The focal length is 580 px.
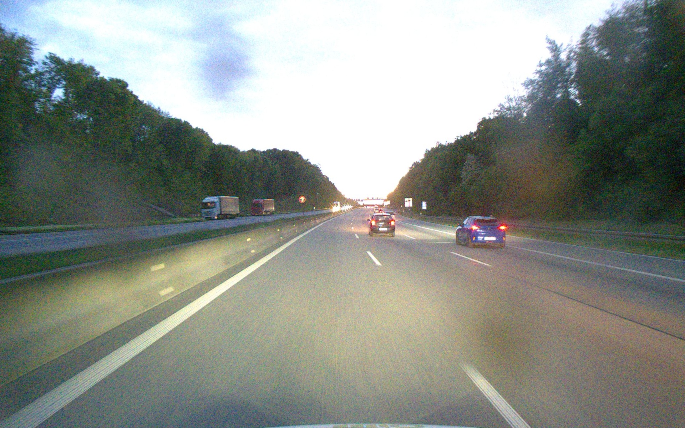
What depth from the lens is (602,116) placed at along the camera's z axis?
176 ft

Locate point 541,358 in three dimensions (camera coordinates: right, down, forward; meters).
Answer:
(2.09, 1.53, 6.23)

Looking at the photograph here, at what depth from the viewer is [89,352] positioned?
249 inches

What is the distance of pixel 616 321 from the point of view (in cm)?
856

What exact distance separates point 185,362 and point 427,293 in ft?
20.6

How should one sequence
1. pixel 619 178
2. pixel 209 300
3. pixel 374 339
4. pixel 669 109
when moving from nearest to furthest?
pixel 374 339 → pixel 209 300 → pixel 669 109 → pixel 619 178

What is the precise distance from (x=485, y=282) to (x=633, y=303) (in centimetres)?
350

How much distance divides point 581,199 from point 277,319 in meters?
50.8

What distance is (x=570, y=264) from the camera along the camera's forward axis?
1823 centimetres

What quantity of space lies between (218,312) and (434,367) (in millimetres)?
4092

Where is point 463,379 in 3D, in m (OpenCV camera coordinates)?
(1.09, 1.52, 5.45)

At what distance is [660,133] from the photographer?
43.1 metres

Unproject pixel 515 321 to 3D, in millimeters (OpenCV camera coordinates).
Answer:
(2403, 1526, 8281)

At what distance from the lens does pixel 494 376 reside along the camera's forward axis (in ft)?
18.2

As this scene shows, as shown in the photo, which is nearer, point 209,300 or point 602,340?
point 602,340

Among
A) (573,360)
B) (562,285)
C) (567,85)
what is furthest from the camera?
(567,85)

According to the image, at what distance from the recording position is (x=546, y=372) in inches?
224

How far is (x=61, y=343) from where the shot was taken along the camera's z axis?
599cm

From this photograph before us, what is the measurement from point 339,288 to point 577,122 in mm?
61929

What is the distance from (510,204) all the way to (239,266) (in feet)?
201

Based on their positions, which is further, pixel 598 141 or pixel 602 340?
pixel 598 141

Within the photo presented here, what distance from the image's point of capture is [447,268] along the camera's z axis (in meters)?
16.6

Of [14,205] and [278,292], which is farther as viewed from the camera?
[14,205]
